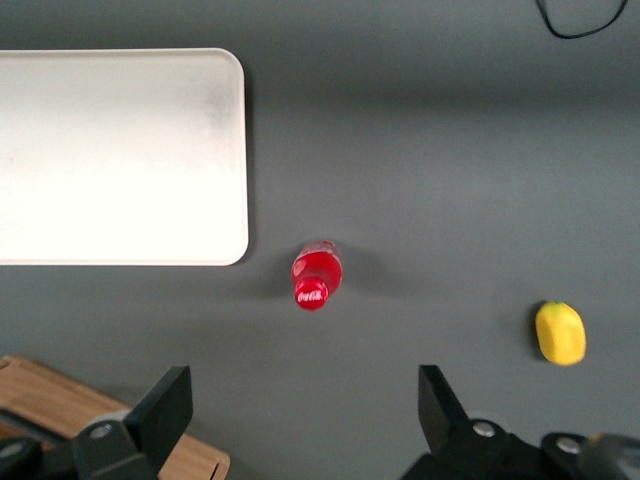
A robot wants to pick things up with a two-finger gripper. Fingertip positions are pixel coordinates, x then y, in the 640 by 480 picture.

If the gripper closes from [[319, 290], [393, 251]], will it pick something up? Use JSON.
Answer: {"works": false, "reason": "finger_hits_object"}

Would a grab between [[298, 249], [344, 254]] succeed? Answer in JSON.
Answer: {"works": false, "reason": "misses"}

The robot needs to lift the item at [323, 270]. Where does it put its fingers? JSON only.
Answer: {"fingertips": [[284, 273], [342, 282]]}

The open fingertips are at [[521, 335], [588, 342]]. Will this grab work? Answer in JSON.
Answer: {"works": true}

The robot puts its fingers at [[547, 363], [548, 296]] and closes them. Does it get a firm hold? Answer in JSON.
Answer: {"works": true}

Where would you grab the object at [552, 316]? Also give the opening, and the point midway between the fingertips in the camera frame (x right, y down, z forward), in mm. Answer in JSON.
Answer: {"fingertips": [[524, 337], [583, 315]], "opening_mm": 79, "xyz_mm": [294, 111, 491]}

